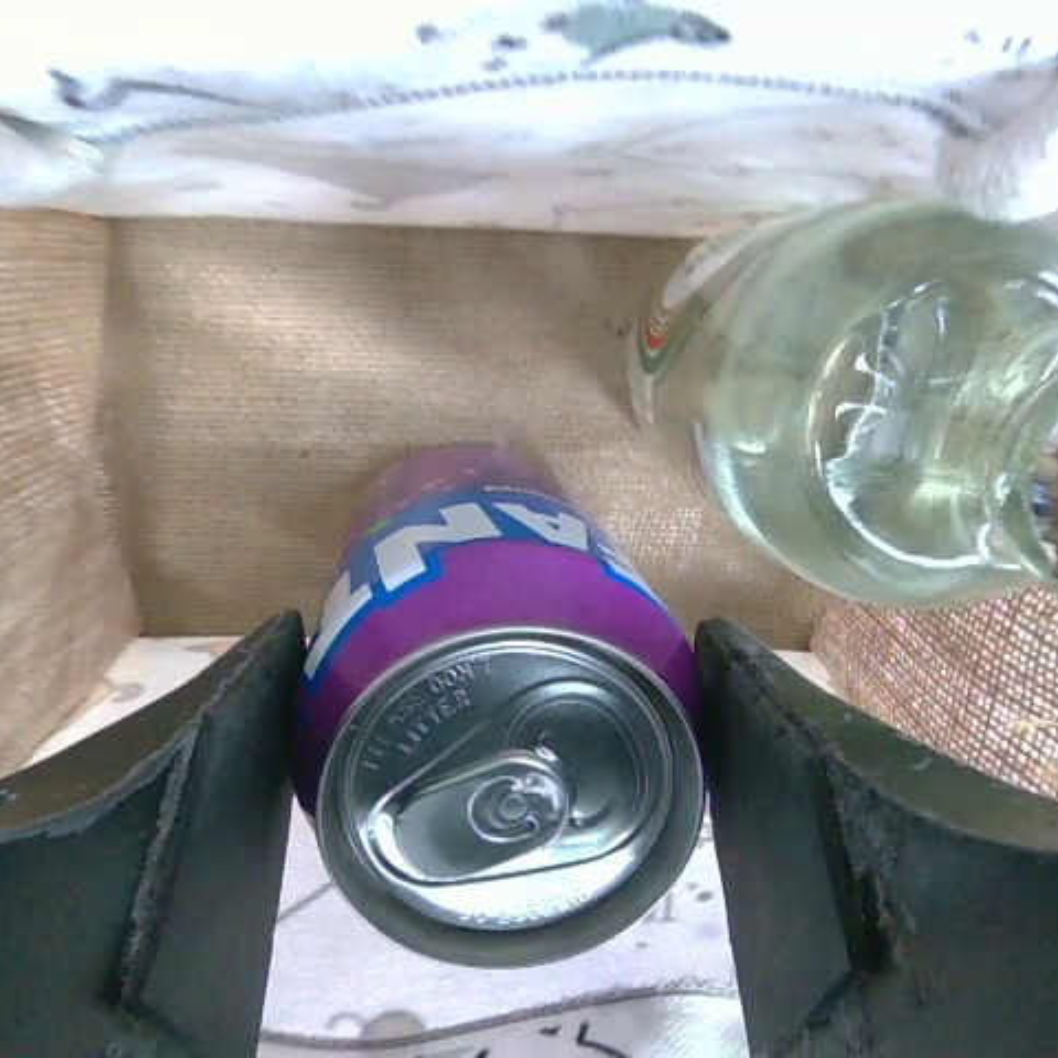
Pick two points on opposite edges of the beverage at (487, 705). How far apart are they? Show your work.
Actual size ≈ 5.6 cm
Edge pixels: (300, 705), (699, 705)
Apparent size = 699 − 300 = 399 px
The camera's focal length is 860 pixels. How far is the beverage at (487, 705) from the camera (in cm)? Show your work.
Depth = focal length × actual size / apparent size = 860 × 5.6 / 399 = 12.1 cm
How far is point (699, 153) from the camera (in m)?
0.14
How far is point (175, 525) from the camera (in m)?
0.24
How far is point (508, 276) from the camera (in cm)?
22.8
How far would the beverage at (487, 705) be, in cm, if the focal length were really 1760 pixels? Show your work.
Depth = focal length × actual size / apparent size = 1760 × 5.6 / 399 = 24.7 cm
